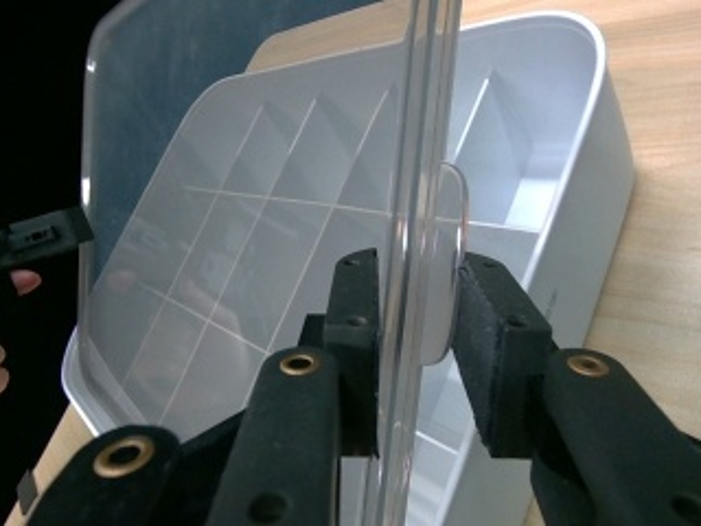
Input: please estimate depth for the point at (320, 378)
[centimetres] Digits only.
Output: 6.8
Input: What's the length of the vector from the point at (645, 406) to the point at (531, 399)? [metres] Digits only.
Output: 0.017
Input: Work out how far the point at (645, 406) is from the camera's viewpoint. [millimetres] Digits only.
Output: 60
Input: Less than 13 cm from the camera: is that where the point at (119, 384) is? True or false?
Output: False
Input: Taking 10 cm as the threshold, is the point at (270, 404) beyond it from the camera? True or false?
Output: False
